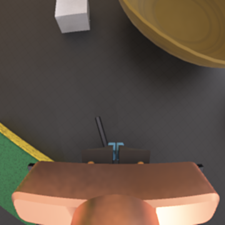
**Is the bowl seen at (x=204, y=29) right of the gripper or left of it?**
Right

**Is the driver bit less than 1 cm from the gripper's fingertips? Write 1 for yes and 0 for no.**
0

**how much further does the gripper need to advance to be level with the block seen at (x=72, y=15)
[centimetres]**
Roughly 2.9 cm

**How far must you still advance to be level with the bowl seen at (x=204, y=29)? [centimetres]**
Roughly 6.6 cm

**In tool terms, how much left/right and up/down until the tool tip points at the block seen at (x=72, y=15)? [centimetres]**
Left by 4.5 cm, up by 13.0 cm

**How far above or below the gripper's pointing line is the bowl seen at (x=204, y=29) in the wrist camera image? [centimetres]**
Up by 13.0 cm

